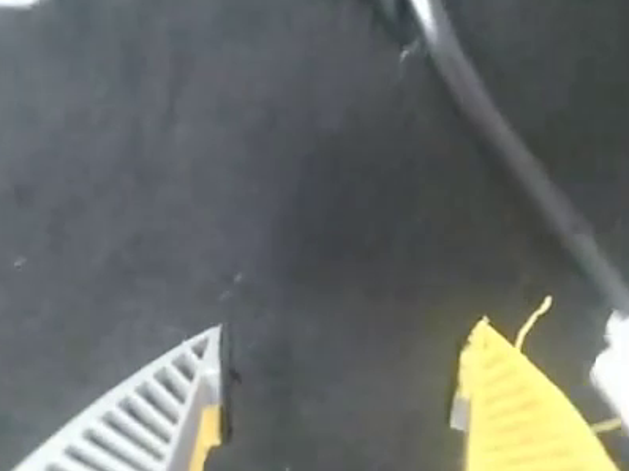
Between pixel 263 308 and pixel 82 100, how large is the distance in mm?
53

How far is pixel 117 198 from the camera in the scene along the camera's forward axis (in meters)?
0.14

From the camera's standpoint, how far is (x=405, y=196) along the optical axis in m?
0.14

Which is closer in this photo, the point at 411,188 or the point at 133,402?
the point at 133,402

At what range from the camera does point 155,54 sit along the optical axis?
13.1 cm

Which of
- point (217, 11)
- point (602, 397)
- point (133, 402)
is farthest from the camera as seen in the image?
point (602, 397)

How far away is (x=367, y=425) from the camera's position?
157 mm

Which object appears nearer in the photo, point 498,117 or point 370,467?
point 498,117

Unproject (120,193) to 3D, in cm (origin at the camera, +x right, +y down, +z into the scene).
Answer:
(-3.7, -0.8, 13.8)

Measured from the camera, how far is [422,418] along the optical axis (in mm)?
158

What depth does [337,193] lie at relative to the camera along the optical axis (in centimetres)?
14.1

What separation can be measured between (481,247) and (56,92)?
87mm

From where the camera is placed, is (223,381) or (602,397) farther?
(602,397)

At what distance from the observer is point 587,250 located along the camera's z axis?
0.487ft

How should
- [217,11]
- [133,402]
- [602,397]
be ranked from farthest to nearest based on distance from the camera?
1. [602,397]
2. [217,11]
3. [133,402]

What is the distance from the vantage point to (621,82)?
0.14 metres

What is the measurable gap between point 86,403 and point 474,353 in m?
0.08

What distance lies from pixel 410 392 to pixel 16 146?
0.309ft

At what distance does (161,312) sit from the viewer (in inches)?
5.74

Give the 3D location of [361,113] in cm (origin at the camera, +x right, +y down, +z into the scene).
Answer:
(0.9, -2.3, 13.7)

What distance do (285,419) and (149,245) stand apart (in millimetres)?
48

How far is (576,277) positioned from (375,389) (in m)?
0.05

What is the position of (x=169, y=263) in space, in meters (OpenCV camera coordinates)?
(-0.029, 0.006, 0.143)
